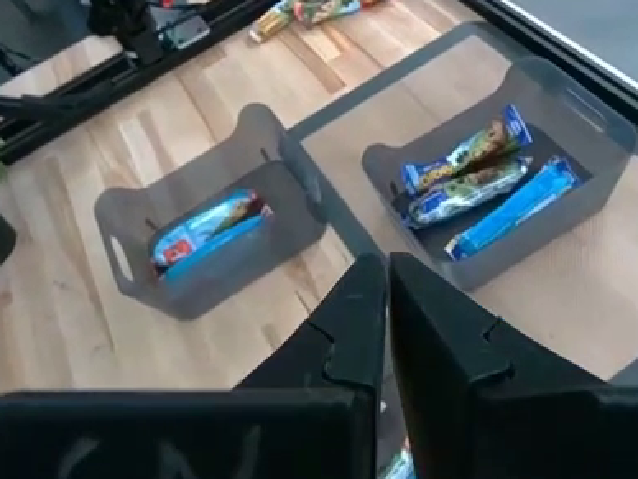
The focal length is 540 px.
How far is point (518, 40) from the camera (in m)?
0.61
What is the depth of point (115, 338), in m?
0.52
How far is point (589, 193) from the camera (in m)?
0.43
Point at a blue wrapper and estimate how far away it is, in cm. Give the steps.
Position in the image: (556, 178)
Edge pixels: (451, 256), (570, 167)
Size in pixels = sqrt((570 - 451)^2 + (256 - 167)^2) = 149 px
Real size ≈ 13.7 cm
Depth = focal length * real size / size in pixels = 540 * 13.7 / 149 = 49.7 cm
